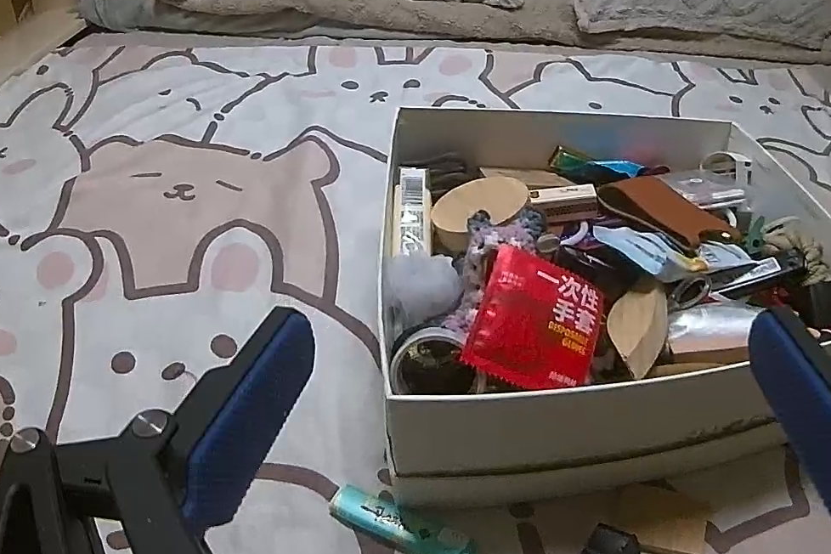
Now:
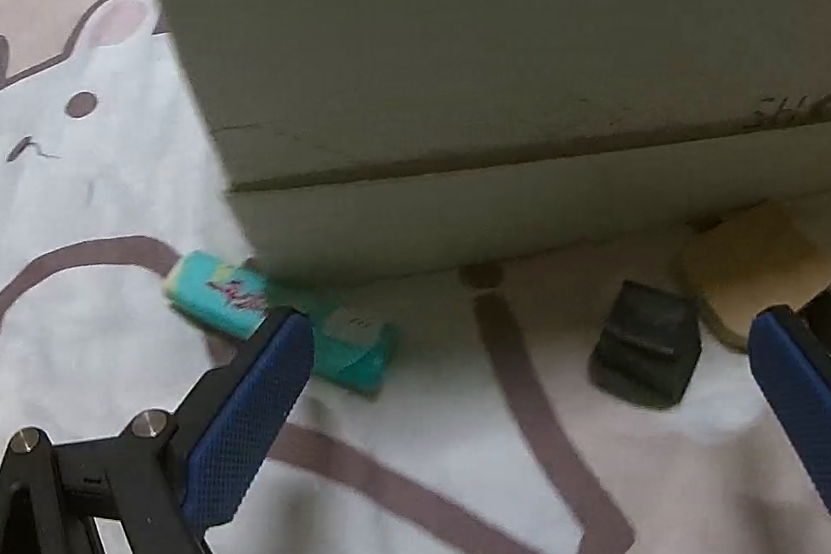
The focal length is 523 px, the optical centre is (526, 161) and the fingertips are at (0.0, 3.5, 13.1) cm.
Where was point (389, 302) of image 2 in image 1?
[471, 524]
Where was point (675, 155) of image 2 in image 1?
[633, 463]
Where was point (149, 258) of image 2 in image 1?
[313, 483]
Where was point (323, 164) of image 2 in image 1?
[445, 469]
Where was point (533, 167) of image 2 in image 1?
[556, 472]
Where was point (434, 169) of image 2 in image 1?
[505, 473]
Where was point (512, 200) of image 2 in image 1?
[544, 483]
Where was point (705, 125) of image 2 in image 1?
[652, 447]
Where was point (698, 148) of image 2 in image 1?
[647, 459]
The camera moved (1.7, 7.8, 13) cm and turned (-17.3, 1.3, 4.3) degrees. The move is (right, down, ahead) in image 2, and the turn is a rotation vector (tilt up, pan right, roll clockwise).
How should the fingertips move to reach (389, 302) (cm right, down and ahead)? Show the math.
In image 1: (471, 524)
Lens distortion: large, but it mostly cancels out here
Without the rotation = (471, 524) rotated by (17.3, -1.3, -4.3) degrees = (486, 329)
Parallax in x = 486 - 389 = 97 px
Pixels from centre = 486 - 526 = -40 px
Depth = (focal length * move right - pixels from centre * move ahead) / parallax = (523 * 1.7 - (-40) * 13) / 97 = (889.1 - (-520)) / 97 = 1409.1 / 97 = 14.5 cm
Right of the camera ~ -4.0 cm
Down from the camera ~ 4.1 cm
Offset = (right, down, depth) - fingertips = (-4.0, 4.1, 14.5) - (0.0, 3.5, 13.1) = (-4.0, 0.6, 1.4) cm
Between the fingers? maybe
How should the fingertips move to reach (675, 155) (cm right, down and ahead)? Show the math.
In image 1: (633, 463)
Lens distortion: too large to triangulate
Depth by eye ~ 14.6 cm
Right of the camera = (x - centre x) * depth / focal length = (675 - 526) * 14.6 / 523 = 4.2 cm
Down from the camera = (y - centre y) * depth / focal length = (155 - 161) * 14.6 / 523 = -0.2 cm
Offset = (right, down, depth) - fingertips = (4.2, -0.2, 14.6) - (0.0, 3.5, 13.1) = (4.2, -3.7, 1.5) cm
Between the fingers? no
